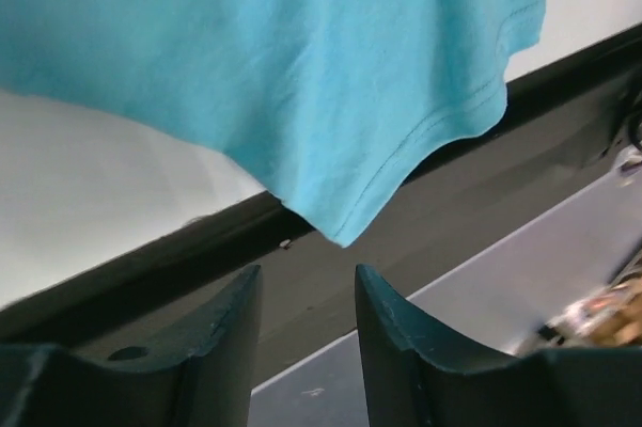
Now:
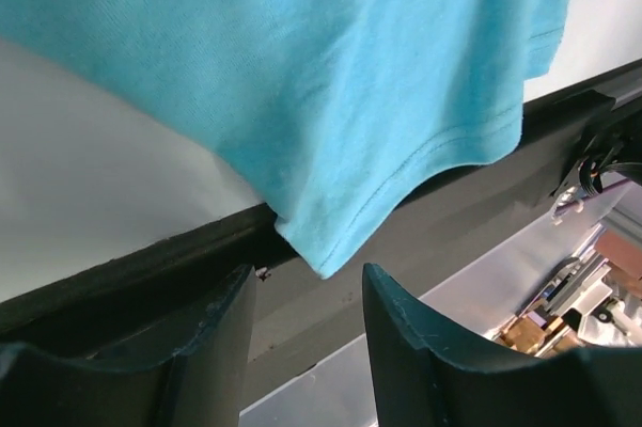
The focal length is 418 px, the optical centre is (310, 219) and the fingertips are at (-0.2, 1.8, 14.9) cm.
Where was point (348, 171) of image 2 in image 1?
[345, 155]
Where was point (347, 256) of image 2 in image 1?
[363, 226]
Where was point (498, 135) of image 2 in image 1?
[480, 109]
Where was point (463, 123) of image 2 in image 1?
[448, 102]
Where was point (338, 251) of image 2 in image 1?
[350, 223]
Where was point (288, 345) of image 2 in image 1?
[327, 306]
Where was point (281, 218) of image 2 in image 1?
[281, 199]
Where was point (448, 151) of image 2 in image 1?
[443, 127]
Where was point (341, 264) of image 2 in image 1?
[357, 234]
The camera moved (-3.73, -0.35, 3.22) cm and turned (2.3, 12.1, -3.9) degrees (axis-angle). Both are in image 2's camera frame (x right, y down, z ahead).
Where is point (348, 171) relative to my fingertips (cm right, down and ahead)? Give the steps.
Match in image 1: (345, 155)
Lens distortion: small
Corrected for the turn = (345, 155) rotated by (-2.3, -12.1, 3.9) degrees = (260, 171)
Shift in x = 260 − 348 = -88 px
Pixels from centre = 260 − 310 = -50 px
Depth = (focal length × move right − pixels from centre × move ahead) / shift = (418 × (-3.73) − (-50) × 3.22) / (-88) = (-1559.14 − (-161)) / (-88) = -1398.14 / (-88) = 15.9 cm
Right of the camera = (x − centre x) × depth / focal length = (348 − 310) × 15.9 / 418 = 1.4 cm
Down from the camera = (y − centre y) × depth / focal length = (171 − 219) × 15.9 / 418 = -1.8 cm
Offset = (right, down, depth) − fingertips = (1.4, -1.8, 15.9) − (-0.2, 1.8, 14.9) = (1.6, -3.6, 1.0) cm
Is that point where the fingertips would close? no
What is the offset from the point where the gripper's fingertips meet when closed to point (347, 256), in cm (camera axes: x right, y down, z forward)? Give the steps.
Match in image 1: (363, 226)
Lens distortion: small
Corrected for the turn = (363, 226) rotated by (-2.3, -12.1, 3.9) degrees = (273, 243)
Shift in x = 273 − 347 = -74 px
Pixels from centre = 273 − 310 = -37 px
Depth = (focal length × move right − pixels from centre × move ahead) / shift = (418 × (-3.73) − (-37) × 3.22) / (-74) = (-1559.14 − (-119.14)) / (-74) = -1440 / (-74) = 19.5 cm
Right of the camera = (x − centre x) × depth / focal length = (347 − 310) × 19.5 / 418 = 1.7 cm
Down from the camera = (y − centre y) × depth / focal length = (256 − 219) × 19.5 / 418 = 1.7 cm
Offset = (right, down, depth) − fingertips = (1.7, 1.7, 19.5) − (-0.2, 1.8, 14.9) = (1.9, -0.1, 4.6) cm
Is that point where the fingertips would close? no
